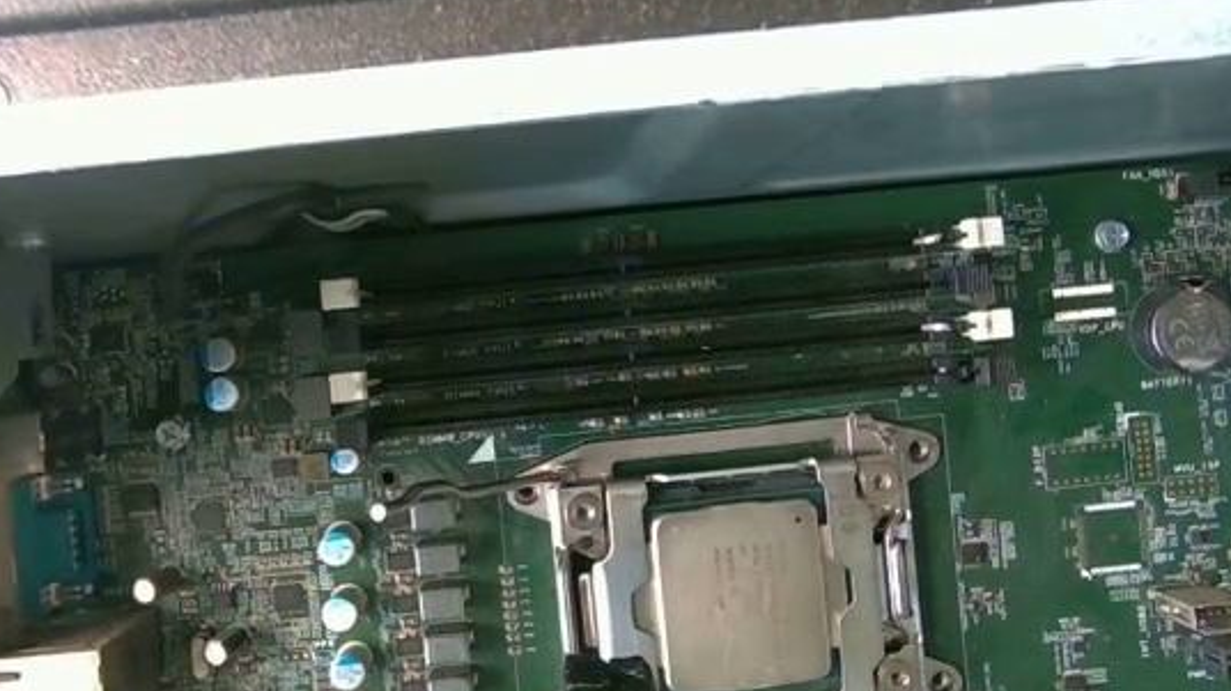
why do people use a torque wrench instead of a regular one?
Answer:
it lets you tighten a bolt to a set amount so you don't overdo it or leave it loose.
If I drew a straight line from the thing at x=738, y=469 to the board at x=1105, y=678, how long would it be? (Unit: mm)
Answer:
105 mm.
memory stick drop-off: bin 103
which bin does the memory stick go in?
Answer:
bin 103
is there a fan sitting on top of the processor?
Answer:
no, the top of the processor is bare metal with nothing mounted on it.
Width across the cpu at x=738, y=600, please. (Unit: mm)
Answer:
40 mm.
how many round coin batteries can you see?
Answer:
there's one, over on the right side.
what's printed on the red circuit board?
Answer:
the circuit board is actually green, with small white lettering like a battery label printed on it.
